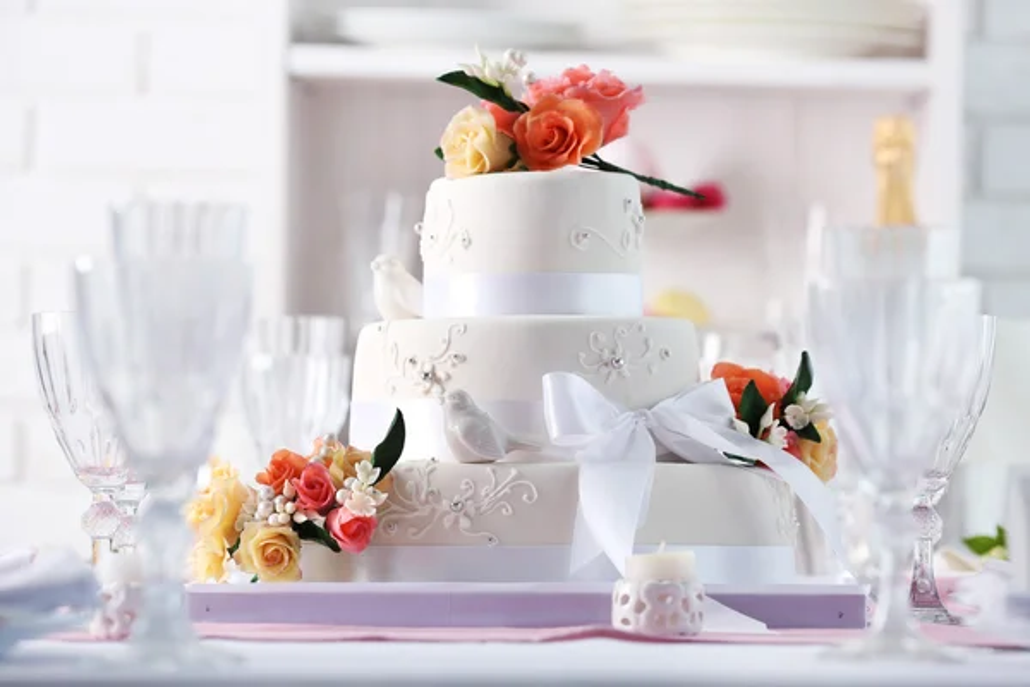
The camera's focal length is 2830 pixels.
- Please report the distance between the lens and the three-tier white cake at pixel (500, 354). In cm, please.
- Estimated at 186.0 cm.
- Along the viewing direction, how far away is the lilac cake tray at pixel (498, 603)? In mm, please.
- It's roughly 1600 mm from the lens.
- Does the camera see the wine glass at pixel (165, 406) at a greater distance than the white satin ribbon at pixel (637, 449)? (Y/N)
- N.
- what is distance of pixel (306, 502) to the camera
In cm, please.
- Pixel (306, 502) sits about 173.2 cm away.
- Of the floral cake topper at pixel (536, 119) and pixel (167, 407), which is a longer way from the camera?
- The floral cake topper at pixel (536, 119) lies farther out.
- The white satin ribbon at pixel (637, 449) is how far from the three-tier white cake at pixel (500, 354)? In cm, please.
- Somewhere around 12.4 cm.
